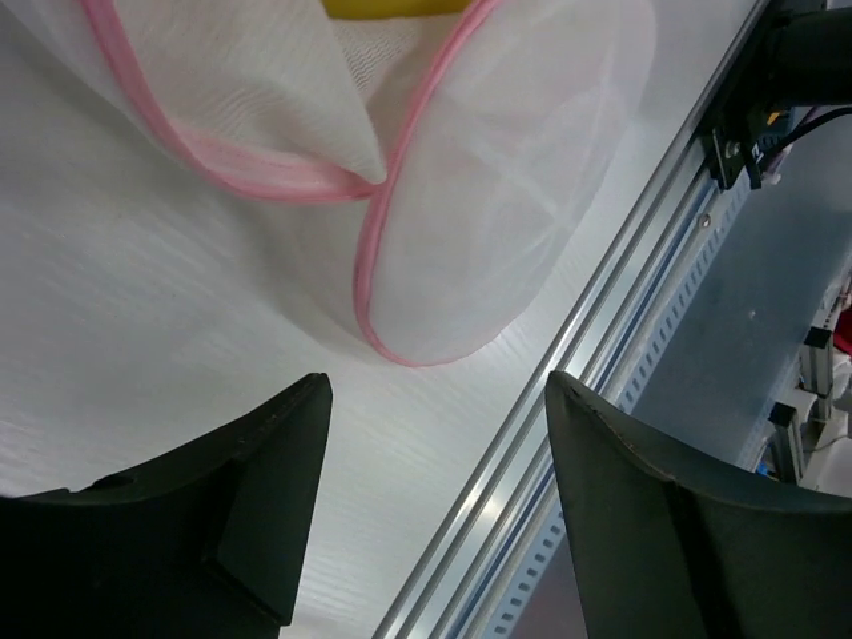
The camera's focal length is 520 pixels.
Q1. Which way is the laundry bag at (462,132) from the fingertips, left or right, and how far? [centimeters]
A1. 0.7 cm to the right

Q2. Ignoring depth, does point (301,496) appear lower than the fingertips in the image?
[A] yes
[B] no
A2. A

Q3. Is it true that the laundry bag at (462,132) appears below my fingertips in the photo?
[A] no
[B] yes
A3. A

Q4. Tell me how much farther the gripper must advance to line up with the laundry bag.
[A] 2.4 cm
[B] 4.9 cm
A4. B

